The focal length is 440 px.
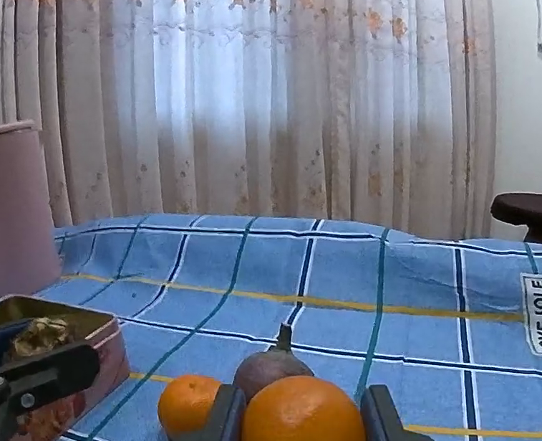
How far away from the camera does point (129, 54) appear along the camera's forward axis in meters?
1.14

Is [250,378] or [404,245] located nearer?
[250,378]

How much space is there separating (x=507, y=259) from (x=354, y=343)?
0.18 metres

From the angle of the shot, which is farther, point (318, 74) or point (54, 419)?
point (318, 74)

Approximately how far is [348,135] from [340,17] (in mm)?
463

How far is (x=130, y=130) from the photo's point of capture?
117.7 cm

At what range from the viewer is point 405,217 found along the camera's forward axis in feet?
6.42

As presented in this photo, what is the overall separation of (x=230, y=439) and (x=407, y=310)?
1.061 feet

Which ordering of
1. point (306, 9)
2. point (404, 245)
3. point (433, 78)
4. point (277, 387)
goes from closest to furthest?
point (277, 387) → point (404, 245) → point (306, 9) → point (433, 78)

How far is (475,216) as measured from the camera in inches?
90.22

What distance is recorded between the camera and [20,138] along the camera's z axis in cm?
47.2

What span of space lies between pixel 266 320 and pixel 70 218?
2.956 feet

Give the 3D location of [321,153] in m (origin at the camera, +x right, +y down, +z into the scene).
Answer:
(0.171, -0.233, 1.512)

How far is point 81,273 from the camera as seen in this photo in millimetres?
539

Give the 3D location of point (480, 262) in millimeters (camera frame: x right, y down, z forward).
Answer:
(198, 35, 385)

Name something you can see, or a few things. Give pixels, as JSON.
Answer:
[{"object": "purple fruit", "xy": [270, 371]}]

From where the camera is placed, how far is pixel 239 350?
34.3 cm

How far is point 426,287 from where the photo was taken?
1.277 feet
